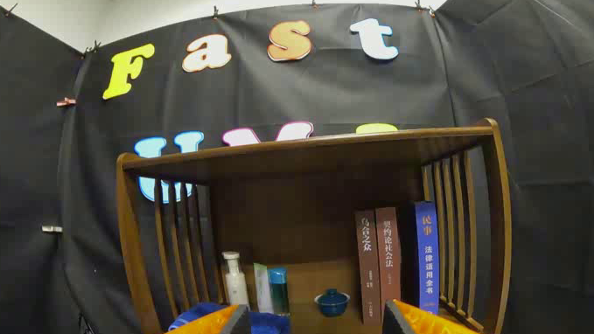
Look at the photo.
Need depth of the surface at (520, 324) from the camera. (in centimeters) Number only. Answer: 62.4
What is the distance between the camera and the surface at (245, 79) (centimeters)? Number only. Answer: 117.3
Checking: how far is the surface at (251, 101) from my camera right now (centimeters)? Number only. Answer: 114.7
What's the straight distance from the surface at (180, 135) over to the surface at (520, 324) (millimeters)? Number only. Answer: 1575
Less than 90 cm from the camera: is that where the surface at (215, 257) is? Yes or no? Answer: yes
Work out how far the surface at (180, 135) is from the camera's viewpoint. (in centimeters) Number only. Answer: 111.4
